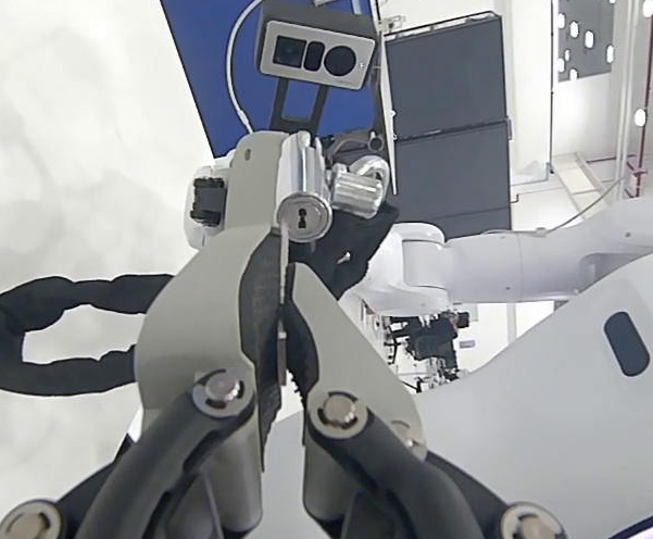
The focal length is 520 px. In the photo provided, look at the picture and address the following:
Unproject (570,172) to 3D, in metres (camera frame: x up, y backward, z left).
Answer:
(1.212, -6.668, -3.045)

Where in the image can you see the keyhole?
[303, 221]

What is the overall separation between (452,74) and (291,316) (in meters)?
3.981

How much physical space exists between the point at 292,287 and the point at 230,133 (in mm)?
831

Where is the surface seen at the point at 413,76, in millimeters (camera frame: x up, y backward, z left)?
(1385, -3782, -623)

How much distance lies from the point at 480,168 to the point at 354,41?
3.910m

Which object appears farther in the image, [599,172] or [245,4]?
[599,172]

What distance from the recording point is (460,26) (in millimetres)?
3622

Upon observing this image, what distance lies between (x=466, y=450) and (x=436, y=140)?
370.9 centimetres

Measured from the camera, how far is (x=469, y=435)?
477 millimetres

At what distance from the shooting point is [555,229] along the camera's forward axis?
0.635 metres

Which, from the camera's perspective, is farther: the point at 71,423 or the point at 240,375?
the point at 71,423

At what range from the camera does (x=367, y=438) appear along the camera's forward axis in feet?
0.280

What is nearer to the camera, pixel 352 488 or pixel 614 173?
pixel 352 488

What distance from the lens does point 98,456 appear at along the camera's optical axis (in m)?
0.391

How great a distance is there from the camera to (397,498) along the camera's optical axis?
0.078 metres

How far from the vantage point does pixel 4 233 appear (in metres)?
0.330

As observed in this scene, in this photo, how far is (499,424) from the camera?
0.464 metres
